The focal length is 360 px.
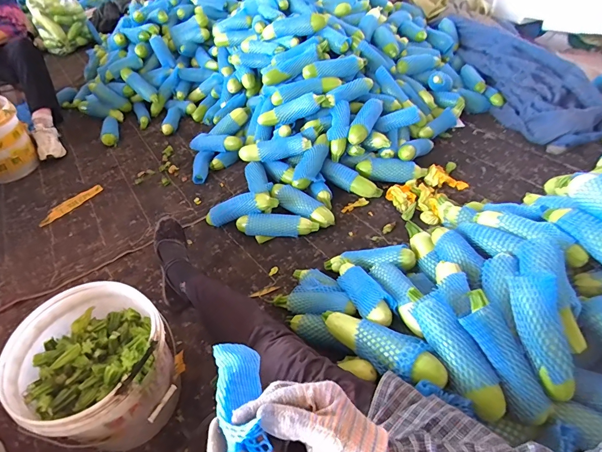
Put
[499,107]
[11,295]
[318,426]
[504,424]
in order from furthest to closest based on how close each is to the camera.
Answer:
[499,107], [11,295], [504,424], [318,426]

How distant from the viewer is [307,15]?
4.432 feet

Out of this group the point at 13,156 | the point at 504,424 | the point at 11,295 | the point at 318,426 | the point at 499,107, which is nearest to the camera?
the point at 318,426

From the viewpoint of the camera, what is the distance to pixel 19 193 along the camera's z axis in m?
1.289

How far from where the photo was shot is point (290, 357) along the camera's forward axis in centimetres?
57.9

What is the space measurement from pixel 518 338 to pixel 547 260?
0.171m

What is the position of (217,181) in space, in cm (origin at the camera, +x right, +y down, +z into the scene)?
(-30.1, -15.7, 125.8)

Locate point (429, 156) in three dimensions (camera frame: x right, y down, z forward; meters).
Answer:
(0.474, -0.260, 1.360)

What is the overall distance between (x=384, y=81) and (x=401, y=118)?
0.685 ft

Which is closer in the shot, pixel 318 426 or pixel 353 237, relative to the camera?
pixel 318 426

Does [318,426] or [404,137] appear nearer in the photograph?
[318,426]

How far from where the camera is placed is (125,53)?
1.698 m

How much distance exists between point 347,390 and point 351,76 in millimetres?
1125

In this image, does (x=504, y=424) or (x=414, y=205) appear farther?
(x=414, y=205)

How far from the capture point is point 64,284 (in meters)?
0.969

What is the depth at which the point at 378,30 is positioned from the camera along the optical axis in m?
1.555

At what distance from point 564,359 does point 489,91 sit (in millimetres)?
1280

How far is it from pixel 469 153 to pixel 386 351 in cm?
103.6

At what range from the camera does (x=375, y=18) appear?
157.6cm

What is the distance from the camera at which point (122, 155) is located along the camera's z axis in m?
1.431

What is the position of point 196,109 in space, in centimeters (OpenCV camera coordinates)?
(-47.7, -52.7, 159.0)

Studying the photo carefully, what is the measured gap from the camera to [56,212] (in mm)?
1205

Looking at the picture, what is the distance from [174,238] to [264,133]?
54.7cm
